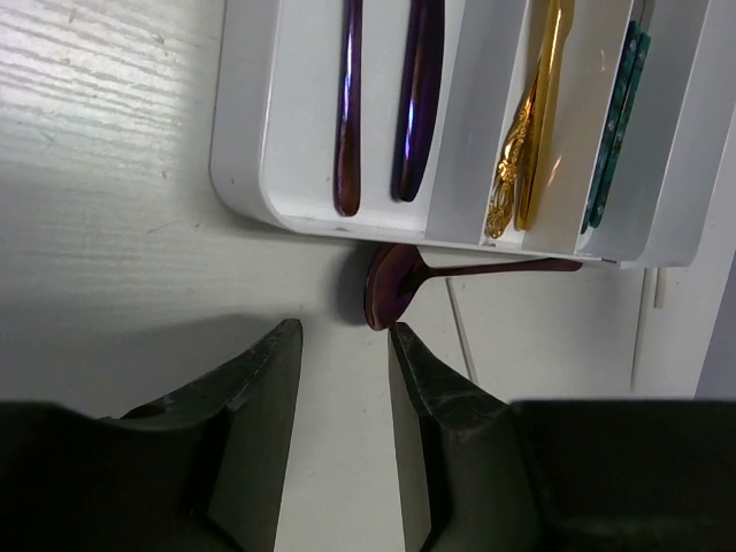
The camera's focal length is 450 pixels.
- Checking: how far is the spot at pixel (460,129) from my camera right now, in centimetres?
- 19.8 centimetres
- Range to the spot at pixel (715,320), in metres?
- 0.638 metres
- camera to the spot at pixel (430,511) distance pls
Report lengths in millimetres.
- 64 millimetres
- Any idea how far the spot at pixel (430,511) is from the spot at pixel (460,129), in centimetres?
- 17.0 centimetres
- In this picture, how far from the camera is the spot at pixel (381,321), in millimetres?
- 187 millimetres
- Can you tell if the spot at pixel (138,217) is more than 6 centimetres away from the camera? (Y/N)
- Y
